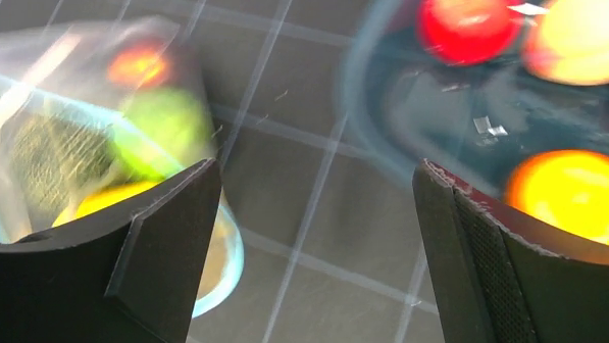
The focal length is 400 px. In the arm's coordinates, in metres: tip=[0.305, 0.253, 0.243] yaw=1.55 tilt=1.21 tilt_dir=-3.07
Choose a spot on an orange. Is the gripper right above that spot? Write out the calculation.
Orange: at (580, 191)
Going straight down, the gripper lands at: (381, 222)
Offset right in the picture: about 0.145 m
Offset up in the picture: about 0.014 m
Picture right, in the arm's axes = (cos(yaw), sin(yaw)) = (cos(1.55), sin(1.55)) = (0.021, 1.000)
Picture up, in the arm's axes = (-sin(yaw), cos(yaw)) = (-1.000, 0.021)
Move = offset right * picture right + offset up * picture up = 0.145 * (0.021, 1.000) + 0.014 * (-1.000, 0.021) = (-0.011, 0.145) m
New position = tip + move = (0.305, 0.253) + (-0.011, 0.145) = (0.294, 0.398) m
Distance to move = sqrt((-0.011)^2 + 0.145^2) = 0.145 m
Lined up (within 0.02 m)? 0.145 >= 0.02, so no
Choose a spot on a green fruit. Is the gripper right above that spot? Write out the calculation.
Green fruit: at (161, 134)
Going straight down, the gripper lands at: (381, 222)
Offset right in the picture: about -0.160 m
Offset up in the picture: about 0.063 m
Picture right, in the arm's axes = (cos(yaw), sin(yaw)) = (cos(1.55), sin(1.55)) = (0.021, 1.000)
Picture up, in the arm's axes = (-sin(yaw), cos(yaw)) = (-1.000, 0.021)
Move = offset right * picture right + offset up * picture up = -0.160 * (0.021, 1.000) + 0.063 * (-1.000, 0.021) = (-0.066, -0.159) m
New position = tip + move = (0.305, 0.253) + (-0.066, -0.159) = (0.239, 0.094) m
Distance to move = sqrt((-0.066)^2 + (-0.159)^2) = 0.172 m
Lined up (within 0.02 m)? 0.172 >= 0.02, so no
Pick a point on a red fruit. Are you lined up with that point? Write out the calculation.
Red fruit: at (469, 25)
Going straight down, the gripper lands at: (381, 222)
Offset right in the picture: about 0.085 m
Offset up in the picture: about 0.149 m
Picture right, in the arm's axes = (cos(yaw), sin(yaw)) = (cos(1.55), sin(1.55)) = (0.021, 1.000)
Picture up, in the arm's axes = (-sin(yaw), cos(yaw)) = (-1.000, 0.021)
Move = offset right * picture right + offset up * picture up = 0.085 * (0.021, 1.000) + 0.149 * (-1.000, 0.021) = (-0.147, 0.088) m
New position = tip + move = (0.305, 0.253) + (-0.147, 0.088) = (0.158, 0.341) m
Distance to move = sqrt((-0.147)^2 + 0.088^2) = 0.171 m
Lined up (within 0.02 m)? 0.171 >= 0.02, so no
